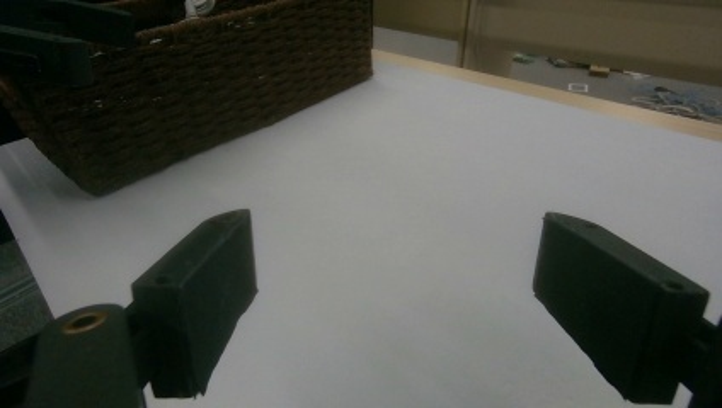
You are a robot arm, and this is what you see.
Operator: Find the distance between the surface at (135, 315) and the basket @ (196, 84). (in cm) Format: JSON
Robot: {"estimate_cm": 33.9}
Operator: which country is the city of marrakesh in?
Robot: morocco
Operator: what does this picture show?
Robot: it shows a robot gripper's dark fingers over a mostly empty table with a woven basket near the back.
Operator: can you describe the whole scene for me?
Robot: two dark gripper fingers reach in over a pale, mostly bare table. a dark brown woven basket sits at the upper left, with another dark piece of equipment in front of it. past the table's far edge there's a beige panel and some small cluttered items in the background.
Operator: What distance separates the surface at (520, 123) from the camera, in cm? Format: JSON
Robot: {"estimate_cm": 40.2}
Operator: How much distance separates the camera from the surface at (79, 240), in cm? Format: JSON
Robot: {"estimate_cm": 28.8}
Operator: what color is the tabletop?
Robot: the tabletop is white.
Operator: Give me the depth of the basket @ (196, 84). (in cm) Format: JSON
Robot: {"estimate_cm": 35.3}
